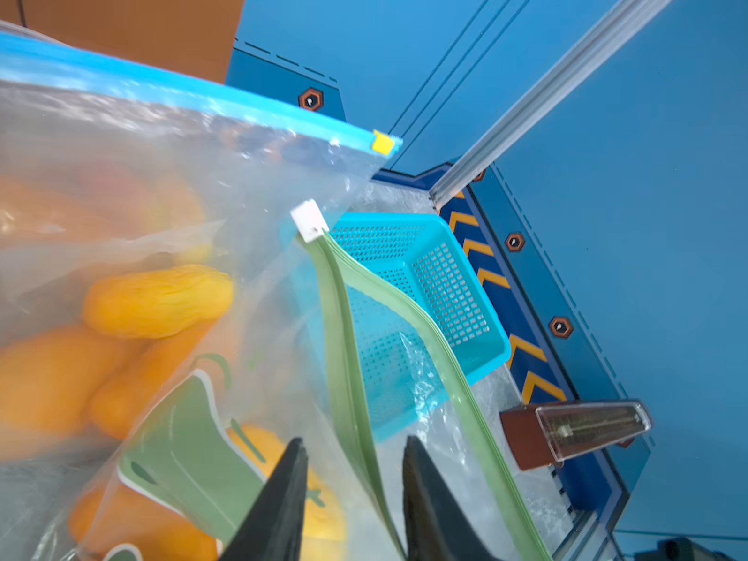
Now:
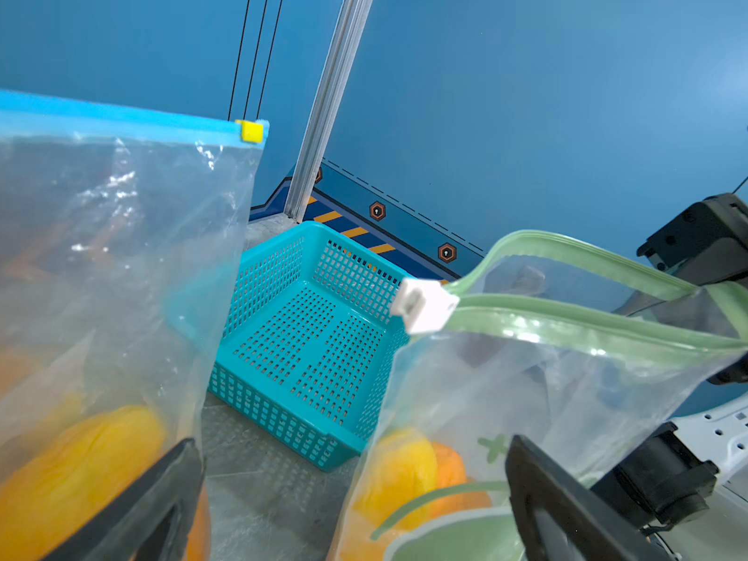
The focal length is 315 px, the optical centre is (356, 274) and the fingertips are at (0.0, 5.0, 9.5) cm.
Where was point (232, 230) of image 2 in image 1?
[340, 202]
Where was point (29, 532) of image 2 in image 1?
[143, 309]
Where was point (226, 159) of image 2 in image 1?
[350, 157]
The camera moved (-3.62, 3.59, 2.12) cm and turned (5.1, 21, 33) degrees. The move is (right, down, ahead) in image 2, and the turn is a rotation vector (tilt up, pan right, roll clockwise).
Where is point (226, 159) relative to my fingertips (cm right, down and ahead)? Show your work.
In image 1: (350, 157)
Lens distortion: small
Corrected for the turn = (350, 157) rotated by (-5.1, -21, -33) degrees = (173, 234)
Disparity in y = 234 - 159 = 75 px
Pixels from centre = 234 - 274 = -40 px
Depth = (focal length * move down - pixels from centre * move ahead) / disparity = (315 * 3.59 - (-40) * 2.12) / 75 = (1130.85 - (-84.8)) / 75 = 1215.65 / 75 = 16.2 cm
Right of the camera: about -6.6 cm
Down from the camera: about -5.5 cm
Offset = (right, down, depth) - fingertips = (-6.6, -5.5, 16.2) - (0.0, 5.0, 9.5) = (-6.6, -10.5, 6.7) cm
Between the fingers? no
